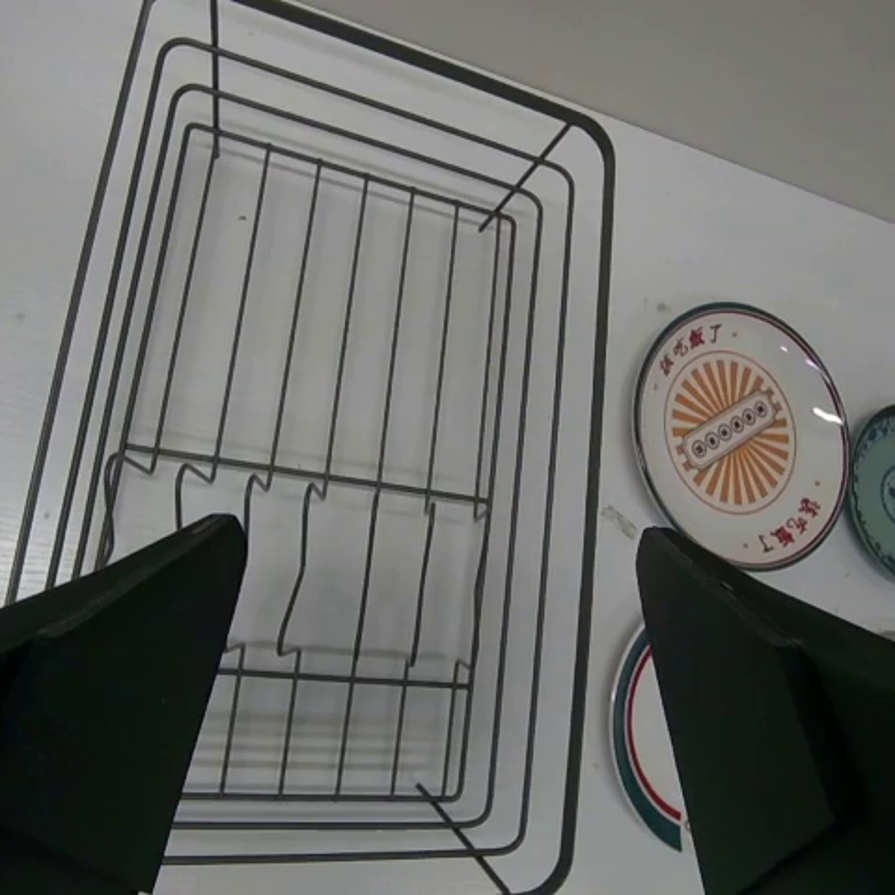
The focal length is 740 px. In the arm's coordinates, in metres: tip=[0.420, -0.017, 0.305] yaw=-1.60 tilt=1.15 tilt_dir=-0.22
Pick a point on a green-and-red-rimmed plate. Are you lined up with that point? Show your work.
Green-and-red-rimmed plate: pixel (642, 746)
Going straight down, the gripper lands at: (261, 589)
Error right in the picture: about 0.252 m
Error up in the picture: about -0.098 m
Picture right, in the arm's axes = (cos(yaw), sin(yaw)) = (cos(-1.60), sin(-1.60)) = (-0.029, -1.000)
Picture up, in the arm's axes = (-sin(yaw), cos(yaw)) = (1.000, -0.029)
Move = error right * picture right + error up * picture up = 0.252 * (-0.029, -1.000) + (-0.098) * (1.000, -0.029) = (-0.105, -0.249) m
New position = tip + move = (0.420, -0.017) + (-0.105, -0.249) = (0.315, -0.266) m
Length of the move = sqrt((-0.105)^2 + (-0.249)^2) = 0.270 m
Lined up (within 0.02 m)? 0.270 >= 0.02, so no
